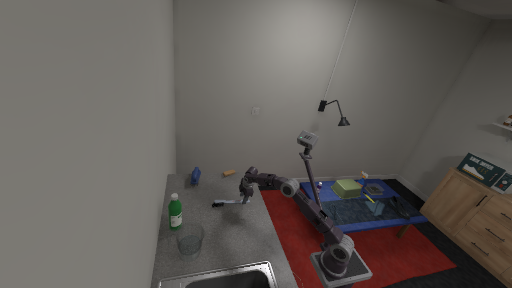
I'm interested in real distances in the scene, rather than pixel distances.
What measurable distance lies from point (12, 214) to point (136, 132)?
1.453 feet

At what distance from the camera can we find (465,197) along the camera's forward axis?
8.102ft

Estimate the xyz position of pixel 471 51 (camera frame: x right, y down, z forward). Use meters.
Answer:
(2.850, -1.223, 2.728)

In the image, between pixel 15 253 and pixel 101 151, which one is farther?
pixel 101 151

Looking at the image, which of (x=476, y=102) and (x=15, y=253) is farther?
(x=476, y=102)

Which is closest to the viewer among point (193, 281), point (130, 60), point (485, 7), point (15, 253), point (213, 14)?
point (15, 253)

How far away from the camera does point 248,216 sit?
4.069 feet

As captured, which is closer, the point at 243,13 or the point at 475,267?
the point at 243,13

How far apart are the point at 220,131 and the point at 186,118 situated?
15.53 inches

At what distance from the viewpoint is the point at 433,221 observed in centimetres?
281.0

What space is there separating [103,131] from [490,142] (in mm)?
3864

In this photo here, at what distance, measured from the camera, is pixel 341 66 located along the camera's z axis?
7.692 feet

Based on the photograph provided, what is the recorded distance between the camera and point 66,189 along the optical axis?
0.257 m

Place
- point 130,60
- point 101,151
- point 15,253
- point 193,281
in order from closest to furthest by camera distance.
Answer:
point 15,253 → point 101,151 → point 130,60 → point 193,281

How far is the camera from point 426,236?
2597 millimetres

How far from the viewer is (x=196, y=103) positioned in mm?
2126

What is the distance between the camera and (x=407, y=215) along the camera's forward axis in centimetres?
219.2

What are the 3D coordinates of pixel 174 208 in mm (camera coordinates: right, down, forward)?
(-394, 311, 996)

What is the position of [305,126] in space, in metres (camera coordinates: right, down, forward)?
(0.632, -0.223, 2.633)

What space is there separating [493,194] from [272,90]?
2650 mm

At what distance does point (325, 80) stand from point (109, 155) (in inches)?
93.89

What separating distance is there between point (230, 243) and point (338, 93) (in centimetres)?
216.1

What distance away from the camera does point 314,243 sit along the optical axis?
7.304 ft
